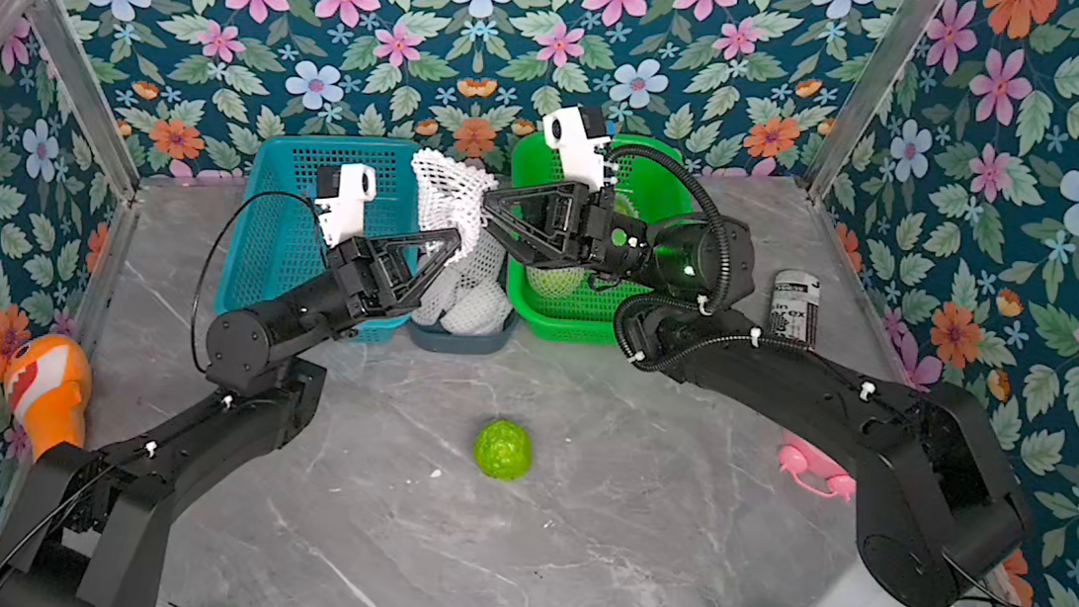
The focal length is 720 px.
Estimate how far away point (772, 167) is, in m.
1.252
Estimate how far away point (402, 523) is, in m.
0.874
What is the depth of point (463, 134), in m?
1.189
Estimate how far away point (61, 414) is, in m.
0.879
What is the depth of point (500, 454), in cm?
86.5
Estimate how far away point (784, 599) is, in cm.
82.0
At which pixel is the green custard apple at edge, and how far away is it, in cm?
(503, 450), 86.6 cm
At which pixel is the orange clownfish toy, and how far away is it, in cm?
(49, 375), 90.7 cm
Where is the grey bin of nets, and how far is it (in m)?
(424, 337), 1.011 m
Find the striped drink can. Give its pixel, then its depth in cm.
(797, 292), 104.4 cm
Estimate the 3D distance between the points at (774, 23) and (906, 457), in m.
0.756
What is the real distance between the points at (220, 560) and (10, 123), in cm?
62.5
